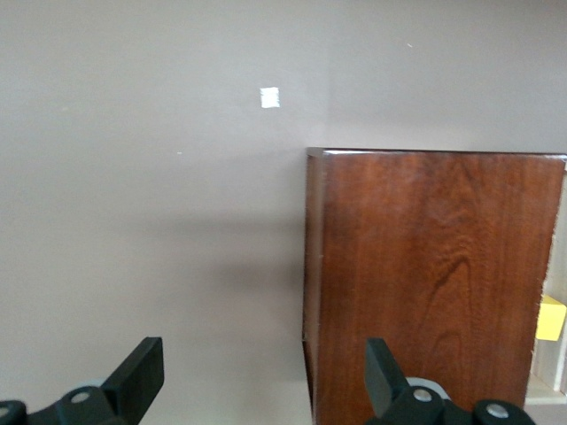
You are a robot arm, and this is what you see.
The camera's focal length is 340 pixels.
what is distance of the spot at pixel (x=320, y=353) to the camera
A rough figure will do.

39 cm

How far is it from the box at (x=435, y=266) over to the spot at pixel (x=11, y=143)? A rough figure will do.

63 cm

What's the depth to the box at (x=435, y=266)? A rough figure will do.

37 cm

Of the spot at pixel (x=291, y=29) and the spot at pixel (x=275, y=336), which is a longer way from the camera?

the spot at pixel (x=275, y=336)

